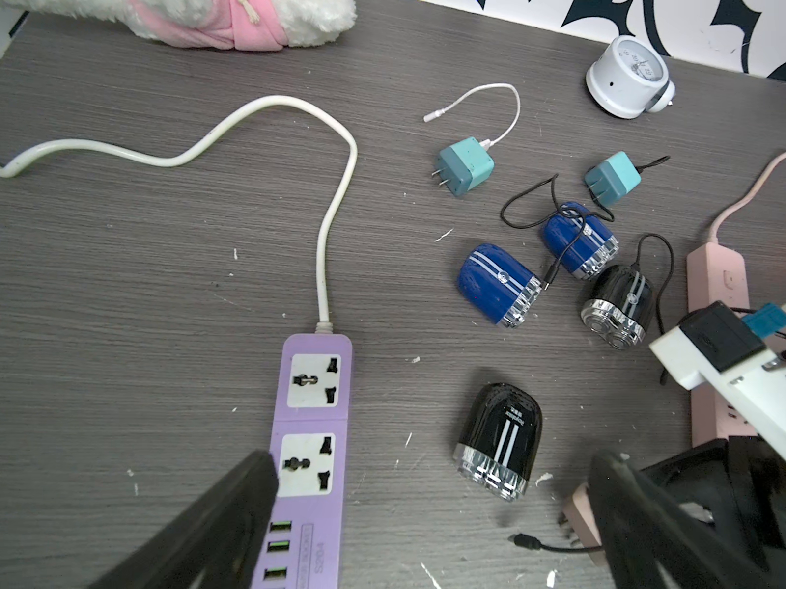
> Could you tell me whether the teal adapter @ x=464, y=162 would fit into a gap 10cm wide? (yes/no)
Yes.
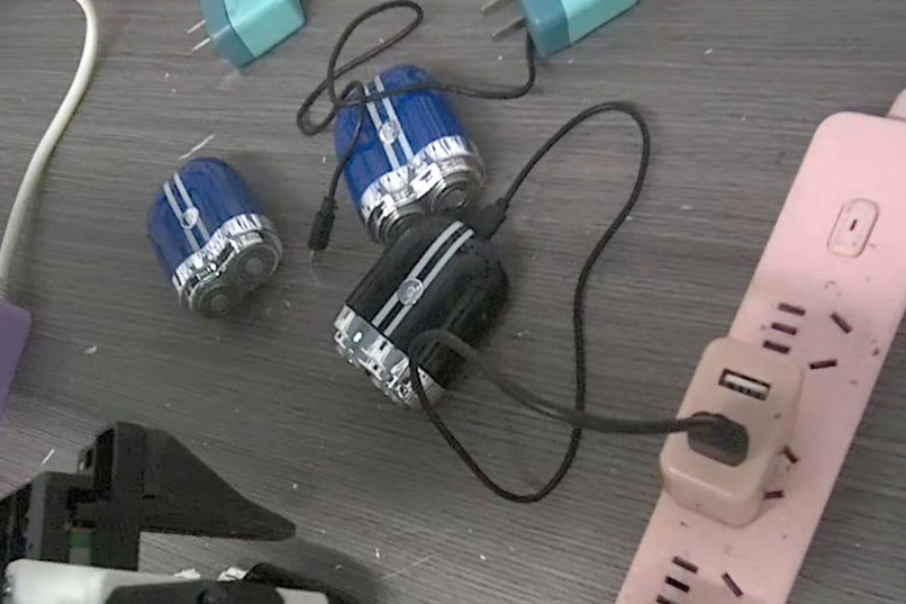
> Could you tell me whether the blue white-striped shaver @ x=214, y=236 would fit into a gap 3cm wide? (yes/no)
No.
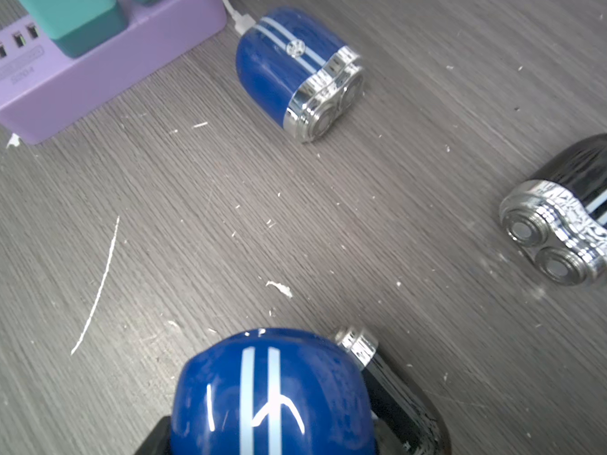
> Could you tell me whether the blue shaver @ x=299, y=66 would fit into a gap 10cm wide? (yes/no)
Yes.
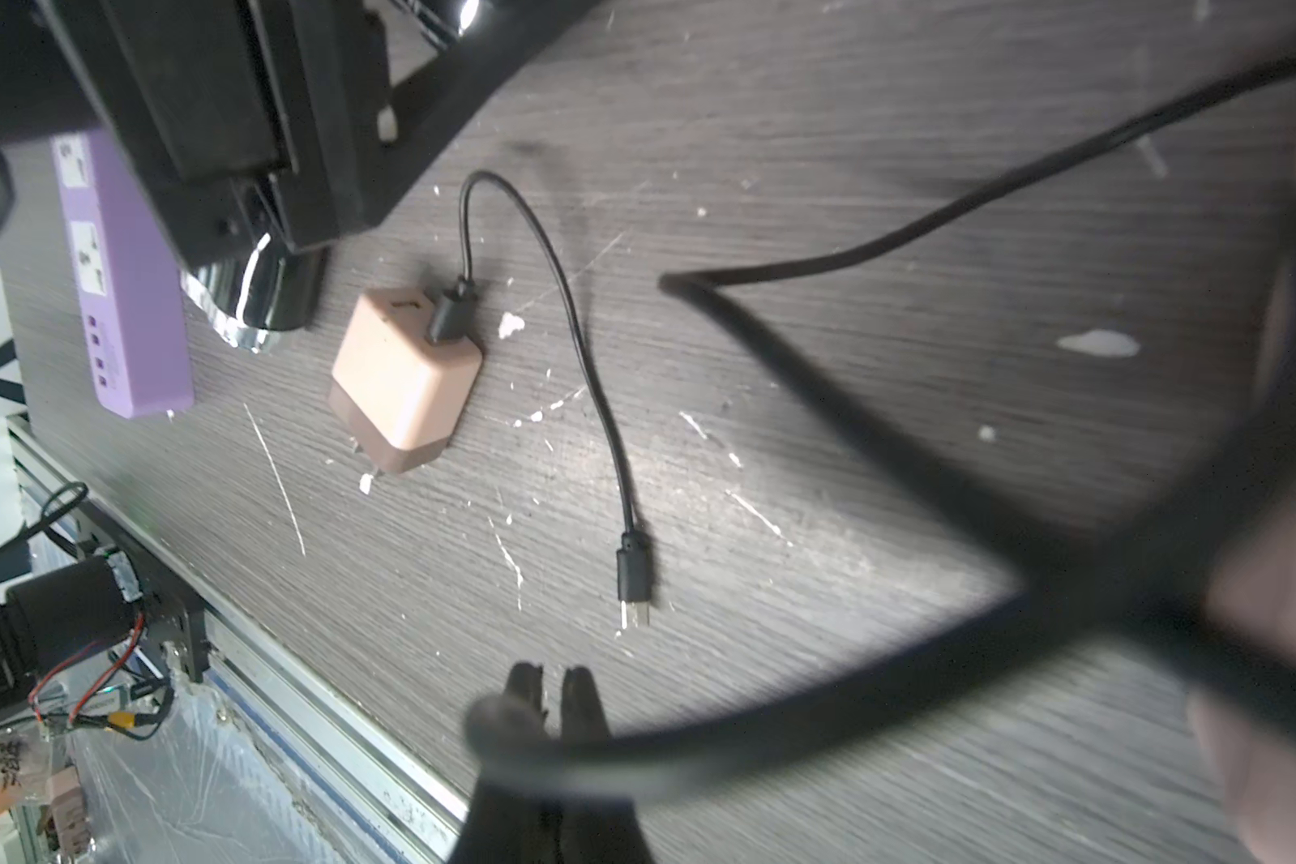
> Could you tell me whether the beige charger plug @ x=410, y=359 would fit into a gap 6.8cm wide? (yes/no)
Yes.
